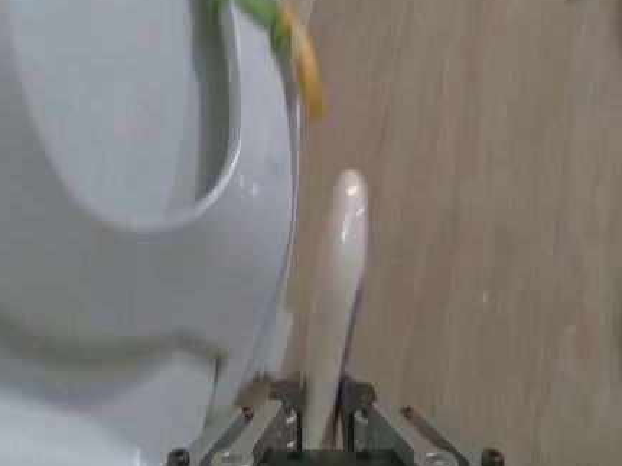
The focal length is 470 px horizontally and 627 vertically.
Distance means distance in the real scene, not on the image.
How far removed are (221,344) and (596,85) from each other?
589 millimetres

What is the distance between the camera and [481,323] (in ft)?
2.16

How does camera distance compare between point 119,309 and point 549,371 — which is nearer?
point 119,309

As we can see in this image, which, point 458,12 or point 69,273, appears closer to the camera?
point 69,273

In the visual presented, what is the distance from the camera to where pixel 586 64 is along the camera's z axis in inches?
27.28

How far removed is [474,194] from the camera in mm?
730

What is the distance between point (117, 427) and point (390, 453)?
0.31 m

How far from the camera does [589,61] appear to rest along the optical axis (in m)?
0.69

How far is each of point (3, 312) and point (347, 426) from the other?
0.26 meters

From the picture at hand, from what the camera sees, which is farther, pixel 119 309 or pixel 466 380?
pixel 466 380

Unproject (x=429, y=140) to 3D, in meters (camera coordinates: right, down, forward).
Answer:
(0.200, -0.119, 0.811)

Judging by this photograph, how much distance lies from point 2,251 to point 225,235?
17.8 cm

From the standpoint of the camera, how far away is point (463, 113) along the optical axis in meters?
0.79

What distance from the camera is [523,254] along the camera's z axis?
0.66 m

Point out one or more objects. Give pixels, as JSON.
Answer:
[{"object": "handle", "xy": [332, 284]}]

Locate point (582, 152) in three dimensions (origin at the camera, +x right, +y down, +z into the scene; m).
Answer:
(0.373, -0.084, 0.655)

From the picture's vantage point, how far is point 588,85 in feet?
2.23

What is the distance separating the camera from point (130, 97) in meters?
0.44
